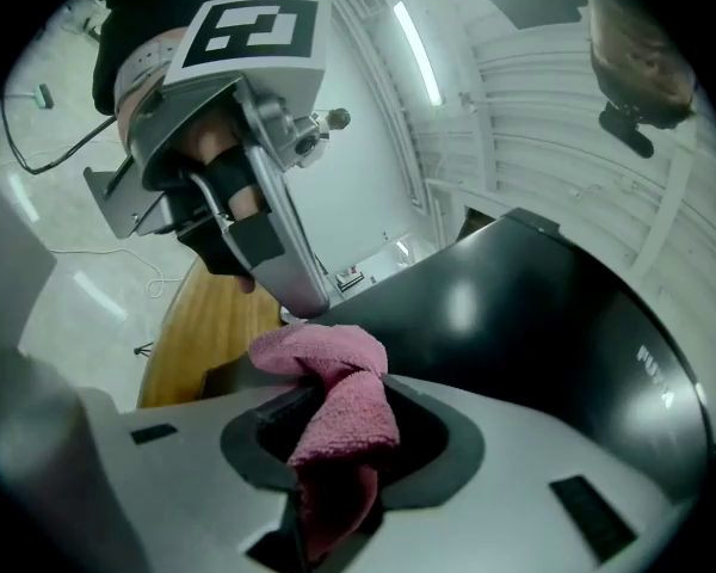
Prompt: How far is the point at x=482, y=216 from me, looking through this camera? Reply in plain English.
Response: The camera is 2.08 m from the point at x=482, y=216.

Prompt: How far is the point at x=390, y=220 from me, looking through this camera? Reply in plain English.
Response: The camera is 3.47 m from the point at x=390, y=220.

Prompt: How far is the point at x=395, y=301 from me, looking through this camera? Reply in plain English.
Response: The camera is 0.17 m from the point at x=395, y=301.

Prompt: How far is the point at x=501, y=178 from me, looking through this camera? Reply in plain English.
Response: The camera is 1.60 m from the point at x=501, y=178.

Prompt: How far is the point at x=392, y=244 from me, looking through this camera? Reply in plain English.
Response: The camera is 3.86 m from the point at x=392, y=244.

